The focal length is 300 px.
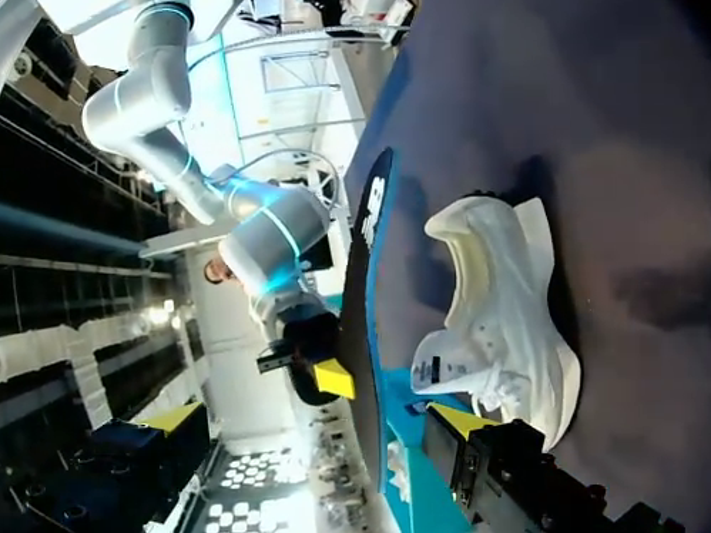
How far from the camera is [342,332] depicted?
234 mm

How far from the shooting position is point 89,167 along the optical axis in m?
3.952

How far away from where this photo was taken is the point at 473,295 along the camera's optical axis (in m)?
0.306

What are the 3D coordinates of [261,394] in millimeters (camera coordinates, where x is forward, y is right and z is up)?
(7743, -2633, -3629)

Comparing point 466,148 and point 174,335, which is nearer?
point 466,148

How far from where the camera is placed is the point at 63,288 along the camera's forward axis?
326.6 centimetres

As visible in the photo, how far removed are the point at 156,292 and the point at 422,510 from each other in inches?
311.48

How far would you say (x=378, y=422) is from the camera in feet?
0.554

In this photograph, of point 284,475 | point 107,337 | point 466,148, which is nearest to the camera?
point 466,148

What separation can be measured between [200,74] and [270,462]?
8.636m

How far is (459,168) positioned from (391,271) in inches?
16.26

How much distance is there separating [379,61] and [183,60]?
7.523ft

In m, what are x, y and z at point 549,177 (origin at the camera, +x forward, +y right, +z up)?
(0.248, 0.196, 0.092)

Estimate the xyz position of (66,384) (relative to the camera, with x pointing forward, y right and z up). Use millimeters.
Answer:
(2649, -4262, -1662)

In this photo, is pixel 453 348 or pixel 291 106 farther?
pixel 291 106

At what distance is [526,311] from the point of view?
0.806 ft

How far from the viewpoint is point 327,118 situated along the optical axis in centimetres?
362.4

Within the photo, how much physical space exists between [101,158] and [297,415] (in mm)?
8266

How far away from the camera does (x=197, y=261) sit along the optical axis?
710.9cm

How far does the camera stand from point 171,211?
6.812 meters

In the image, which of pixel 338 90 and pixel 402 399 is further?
pixel 338 90

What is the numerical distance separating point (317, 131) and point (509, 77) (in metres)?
4.631

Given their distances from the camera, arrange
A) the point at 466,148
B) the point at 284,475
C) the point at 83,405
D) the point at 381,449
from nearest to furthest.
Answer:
the point at 381,449, the point at 466,148, the point at 83,405, the point at 284,475
